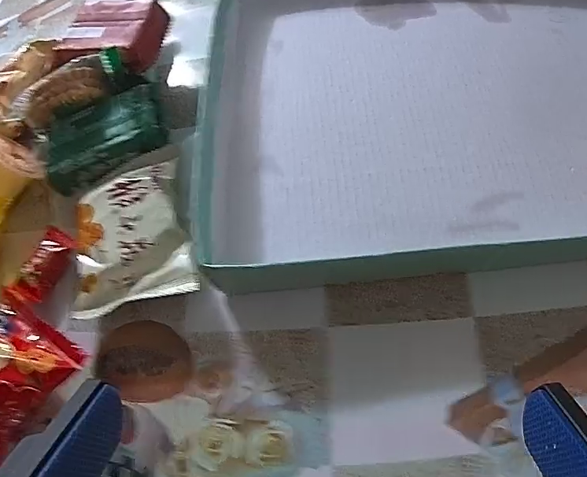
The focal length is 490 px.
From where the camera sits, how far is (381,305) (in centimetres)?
21.3

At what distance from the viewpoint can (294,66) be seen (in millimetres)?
285

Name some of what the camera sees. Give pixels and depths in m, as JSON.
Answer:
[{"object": "empty teal-rimmed tray", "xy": [476, 254], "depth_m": 0.195}]

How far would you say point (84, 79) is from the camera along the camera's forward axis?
248 millimetres

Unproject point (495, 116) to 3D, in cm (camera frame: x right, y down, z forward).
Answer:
(11.3, -6.9, 25.0)

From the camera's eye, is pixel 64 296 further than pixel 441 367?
Yes

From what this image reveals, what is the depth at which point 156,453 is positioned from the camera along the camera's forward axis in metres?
0.192

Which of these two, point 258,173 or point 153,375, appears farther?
point 258,173

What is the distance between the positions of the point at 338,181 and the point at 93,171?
0.134m

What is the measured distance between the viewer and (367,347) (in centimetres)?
20.5

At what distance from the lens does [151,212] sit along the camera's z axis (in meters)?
0.230

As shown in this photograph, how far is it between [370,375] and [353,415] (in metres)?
0.019

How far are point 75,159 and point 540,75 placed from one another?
0.279 meters

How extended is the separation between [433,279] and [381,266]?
0.032m

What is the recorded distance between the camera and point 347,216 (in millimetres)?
234

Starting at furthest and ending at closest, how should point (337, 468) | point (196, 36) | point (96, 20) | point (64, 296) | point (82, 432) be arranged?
point (196, 36), point (96, 20), point (64, 296), point (337, 468), point (82, 432)

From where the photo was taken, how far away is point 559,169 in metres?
0.230

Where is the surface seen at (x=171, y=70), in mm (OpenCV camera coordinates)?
(-82, -111, 302)
